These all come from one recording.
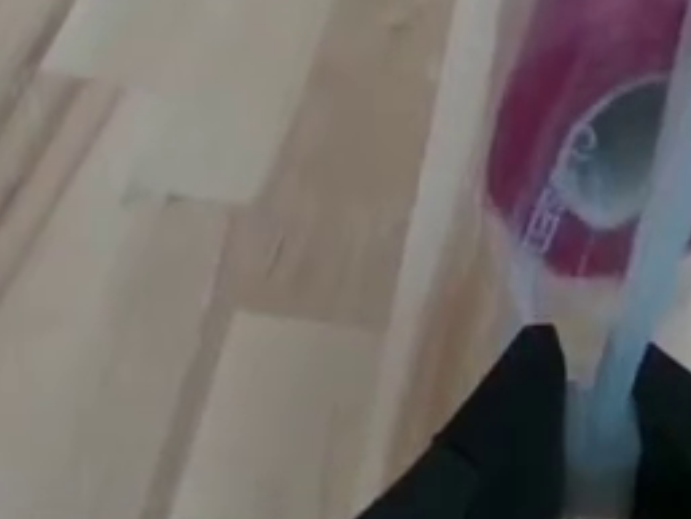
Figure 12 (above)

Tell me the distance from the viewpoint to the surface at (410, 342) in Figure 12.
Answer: approximately 249 mm
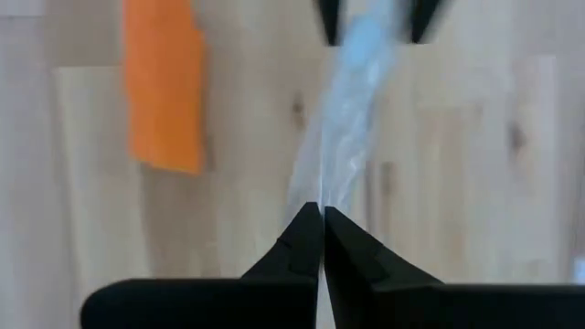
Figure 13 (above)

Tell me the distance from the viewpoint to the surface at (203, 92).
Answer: approximately 216 mm
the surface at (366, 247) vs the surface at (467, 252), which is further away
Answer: the surface at (467, 252)
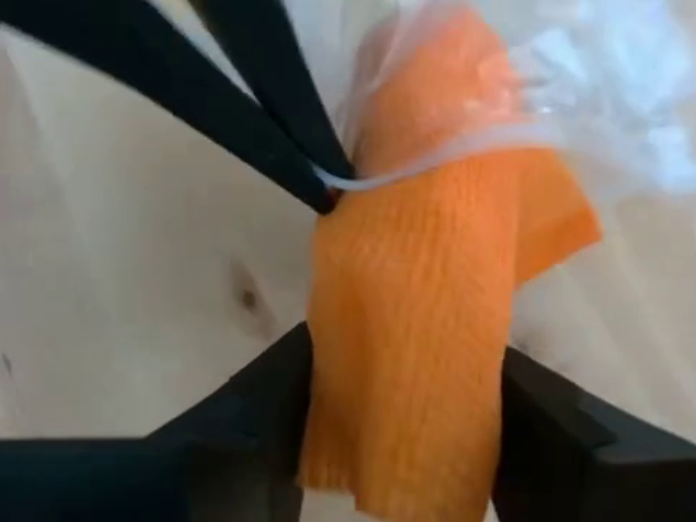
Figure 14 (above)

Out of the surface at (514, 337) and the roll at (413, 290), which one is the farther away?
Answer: the surface at (514, 337)
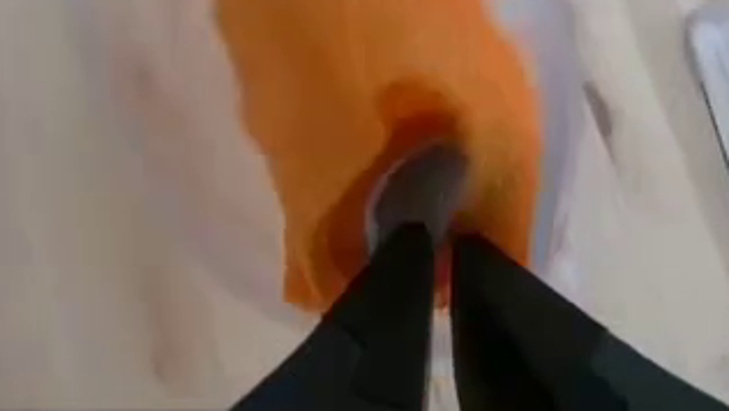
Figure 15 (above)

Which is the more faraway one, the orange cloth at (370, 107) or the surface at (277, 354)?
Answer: the surface at (277, 354)
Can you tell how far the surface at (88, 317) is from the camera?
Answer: approximately 200 mm
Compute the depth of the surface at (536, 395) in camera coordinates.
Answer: approximately 69 mm
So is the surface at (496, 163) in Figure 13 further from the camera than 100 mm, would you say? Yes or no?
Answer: yes
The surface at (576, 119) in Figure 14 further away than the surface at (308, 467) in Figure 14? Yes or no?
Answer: yes
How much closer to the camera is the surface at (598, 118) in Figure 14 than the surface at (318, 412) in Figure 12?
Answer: 84 mm
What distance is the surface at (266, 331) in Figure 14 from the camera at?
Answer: approximately 141 mm
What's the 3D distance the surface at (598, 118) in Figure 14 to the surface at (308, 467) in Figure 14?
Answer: approximately 146 mm
